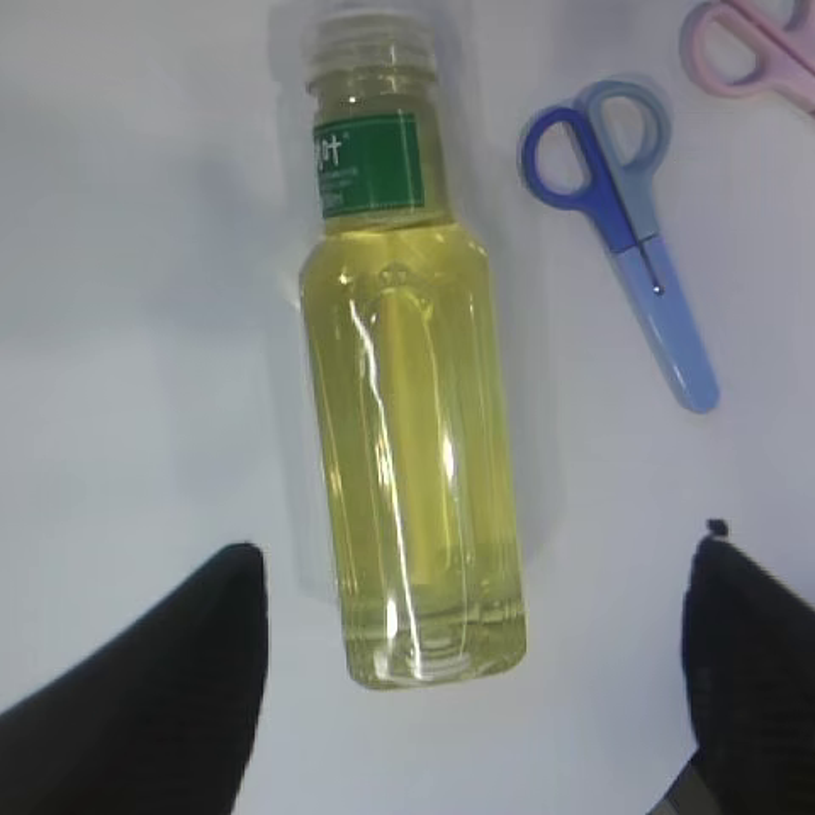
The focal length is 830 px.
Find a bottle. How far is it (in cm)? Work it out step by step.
Position in the image: (396, 284)
Edge pixels: (311, 357), (495, 336)
Apparent span = √((495 − 311)² + (357 − 336)²) = 185 px
Actual span ≈ 5.7 cm
Distance from the camera = focal length × actual span / apparent span = 830 × 5.7 / 185 = 25.6 cm
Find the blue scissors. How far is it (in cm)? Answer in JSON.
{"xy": [615, 199], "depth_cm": 29.7}
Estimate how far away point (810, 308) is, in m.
0.315
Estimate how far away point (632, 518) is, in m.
0.320
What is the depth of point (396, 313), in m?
0.245
